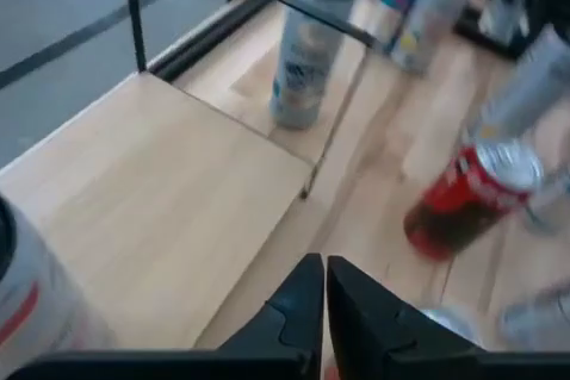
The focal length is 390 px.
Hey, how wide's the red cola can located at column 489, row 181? 5.9 centimetres
